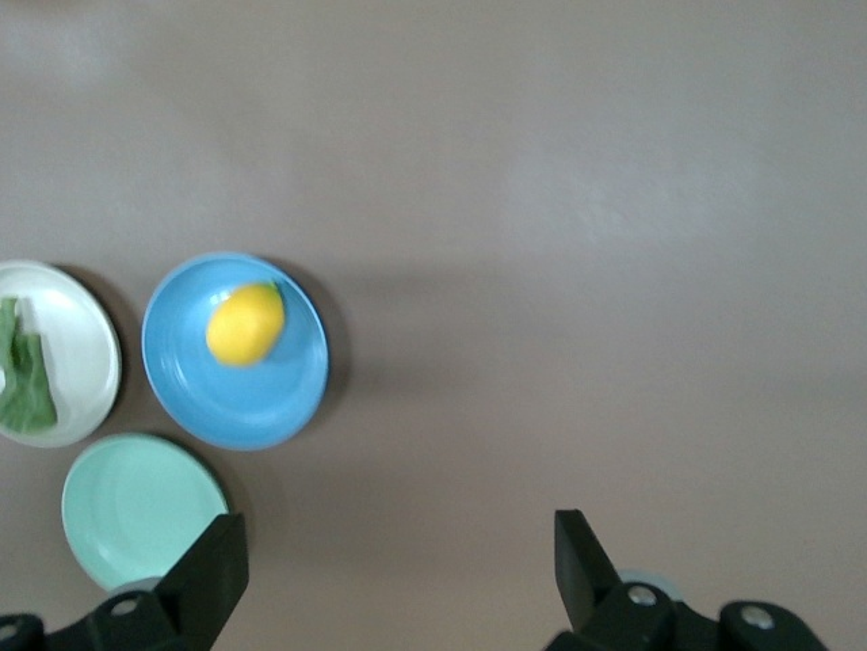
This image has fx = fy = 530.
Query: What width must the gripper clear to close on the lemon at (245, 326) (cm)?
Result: About 7.0 cm
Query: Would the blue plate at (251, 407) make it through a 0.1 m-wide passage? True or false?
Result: False
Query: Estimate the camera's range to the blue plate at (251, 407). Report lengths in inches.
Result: About 21.9 in
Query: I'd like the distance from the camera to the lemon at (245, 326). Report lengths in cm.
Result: About 49.1 cm
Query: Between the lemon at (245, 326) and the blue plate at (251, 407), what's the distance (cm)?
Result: About 11.1 cm
